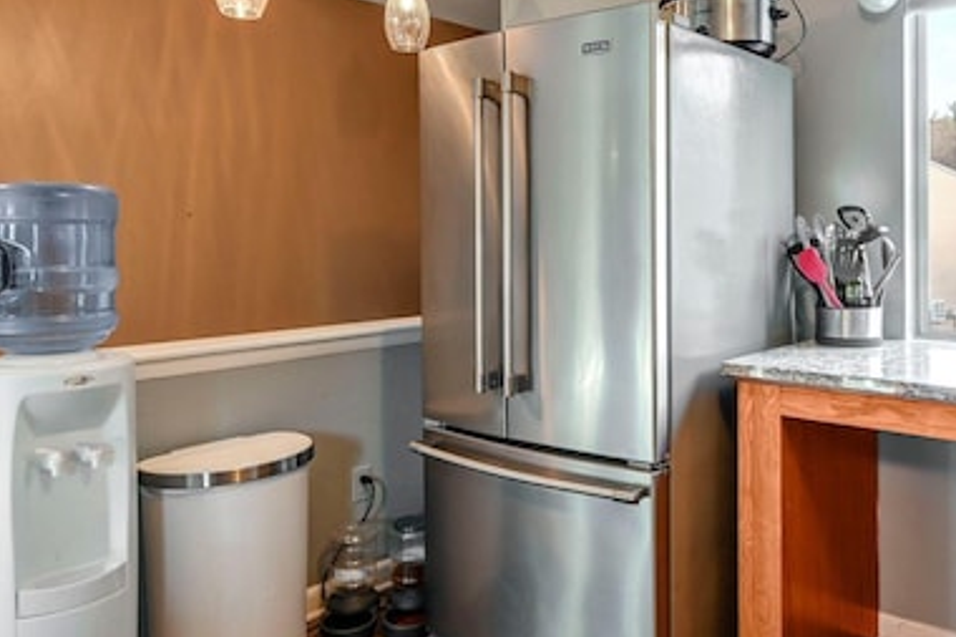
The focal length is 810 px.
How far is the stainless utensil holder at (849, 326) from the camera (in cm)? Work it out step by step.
Edge pixels: (815, 326), (883, 326)
Real size ≈ 19.6 cm
Size in pixels = 883 - 815 = 68 px
Depth = focal length × real size / size in pixels = 810 × 19.6 / 68 = 233.5 cm
